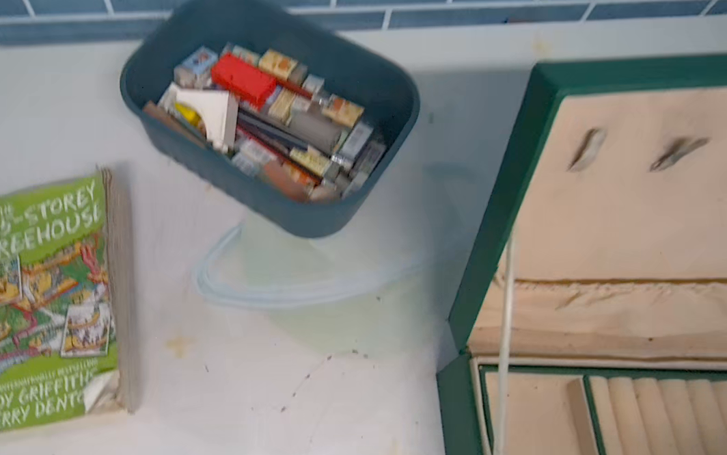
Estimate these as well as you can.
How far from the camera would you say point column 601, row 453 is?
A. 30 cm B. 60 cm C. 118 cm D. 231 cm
A. 30 cm
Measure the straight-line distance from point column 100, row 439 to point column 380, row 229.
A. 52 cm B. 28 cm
B. 28 cm
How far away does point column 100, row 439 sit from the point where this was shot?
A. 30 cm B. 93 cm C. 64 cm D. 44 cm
A. 30 cm
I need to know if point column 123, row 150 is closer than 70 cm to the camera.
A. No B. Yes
B. Yes
